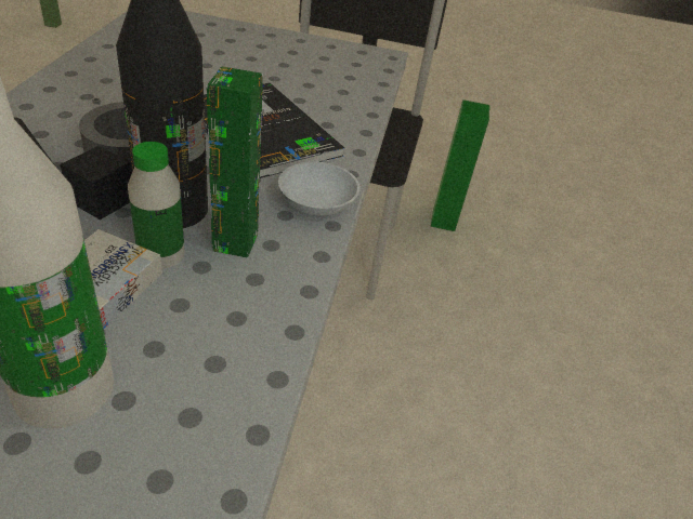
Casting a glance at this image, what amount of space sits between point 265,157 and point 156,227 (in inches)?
8.82

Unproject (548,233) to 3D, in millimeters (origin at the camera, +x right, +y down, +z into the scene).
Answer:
(764, -101, 2299)

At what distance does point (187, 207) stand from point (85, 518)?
0.324 m

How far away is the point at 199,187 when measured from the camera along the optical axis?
0.629 metres

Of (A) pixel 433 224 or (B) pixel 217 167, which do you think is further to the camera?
(A) pixel 433 224

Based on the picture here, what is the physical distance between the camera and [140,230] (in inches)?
22.23

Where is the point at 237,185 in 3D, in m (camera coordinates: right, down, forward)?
(-0.102, -0.070, 0.562)

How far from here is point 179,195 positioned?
0.561m

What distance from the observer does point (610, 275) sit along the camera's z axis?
84.69 inches

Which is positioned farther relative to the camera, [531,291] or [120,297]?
[531,291]

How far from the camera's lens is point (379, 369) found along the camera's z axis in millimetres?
1704

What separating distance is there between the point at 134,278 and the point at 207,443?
17.5cm

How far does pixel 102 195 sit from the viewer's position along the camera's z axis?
0.623m

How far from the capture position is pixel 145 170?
527 millimetres

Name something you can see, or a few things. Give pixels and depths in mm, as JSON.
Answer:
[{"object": "block", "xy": [99, 181], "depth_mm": 611}, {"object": "bottle", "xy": [156, 203], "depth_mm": 542}, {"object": "bowl", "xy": [318, 187], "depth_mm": 724}]

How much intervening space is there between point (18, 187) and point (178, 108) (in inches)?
9.72

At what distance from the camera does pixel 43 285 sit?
0.364 meters

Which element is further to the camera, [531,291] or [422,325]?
[531,291]
